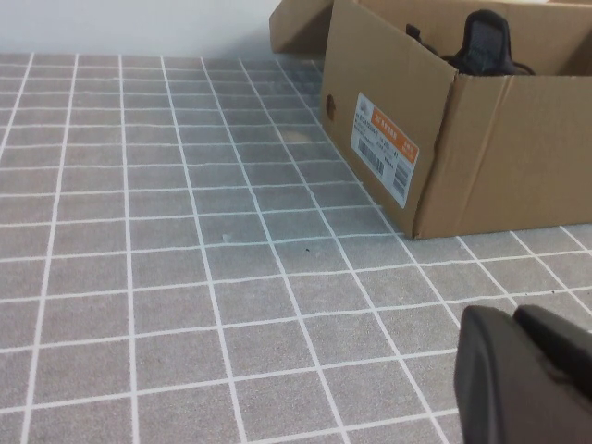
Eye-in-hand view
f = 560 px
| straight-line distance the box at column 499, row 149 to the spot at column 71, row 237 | 0.296 m |
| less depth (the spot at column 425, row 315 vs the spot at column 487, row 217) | the spot at column 425, row 315 |
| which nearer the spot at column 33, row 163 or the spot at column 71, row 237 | the spot at column 71, row 237 |
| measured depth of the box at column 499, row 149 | 0.386 m |
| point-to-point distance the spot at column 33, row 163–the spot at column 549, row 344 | 0.447 m |
